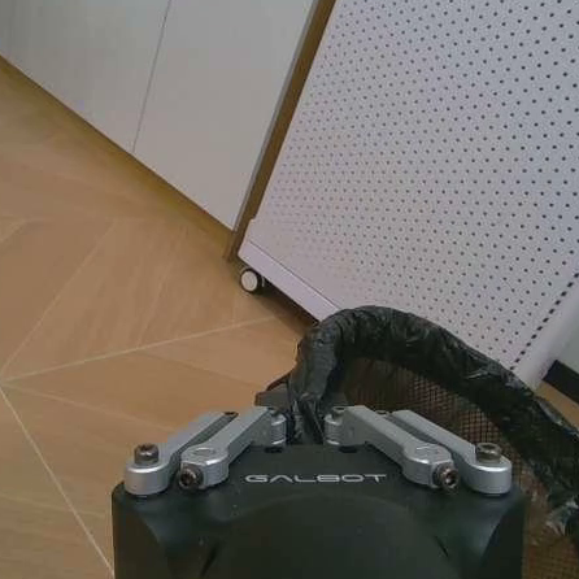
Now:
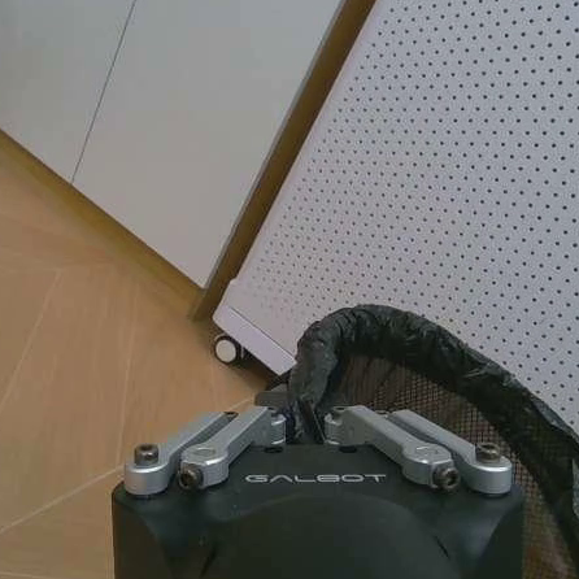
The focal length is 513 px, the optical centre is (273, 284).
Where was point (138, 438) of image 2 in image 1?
[157, 333]
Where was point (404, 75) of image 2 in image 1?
[376, 19]
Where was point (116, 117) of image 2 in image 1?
[162, 93]
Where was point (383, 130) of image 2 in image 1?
[362, 69]
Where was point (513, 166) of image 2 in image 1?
[468, 85]
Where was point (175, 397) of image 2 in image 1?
[197, 311]
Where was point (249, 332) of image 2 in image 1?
[265, 263]
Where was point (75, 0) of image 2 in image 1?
[130, 0]
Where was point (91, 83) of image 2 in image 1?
[143, 67]
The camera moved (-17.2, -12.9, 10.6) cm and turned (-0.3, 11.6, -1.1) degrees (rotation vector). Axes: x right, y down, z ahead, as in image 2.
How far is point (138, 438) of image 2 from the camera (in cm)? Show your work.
Same point in image 1: (157, 333)
Lens distortion: small
Without the rotation = (157, 333) rotated by (0.3, -11.6, 1.1) degrees = (40, 330)
Disparity in y = 330 - 438 = -108 px
Pixels from centre = 330 - 284 = 46 px
Depth = (focal length * move down - pixels from centre * move ahead) / disparity = (513 * (-12.9) - 46 * 10.6) / (-108) = (-6617.7 - 487.6) / (-108) = -7105.3 / (-108) = 65.8 cm
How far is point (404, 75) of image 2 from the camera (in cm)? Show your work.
Same point in image 1: (376, 19)
Lens distortion: small
Without the rotation = (376, 19) rotated by (0.3, -11.6, 1.1) degrees = (276, 22)
Disparity in x = 276 - 404 = -128 px
Pixels from centre = 276 - 273 = 3 px
Depth = (focal length * move right - pixels from centre * move ahead) / disparity = (513 * (-17.2) - 3 * 10.6) / (-128) = (-8823.6 - 31.8) / (-128) = -8855.4 / (-128) = 69.2 cm
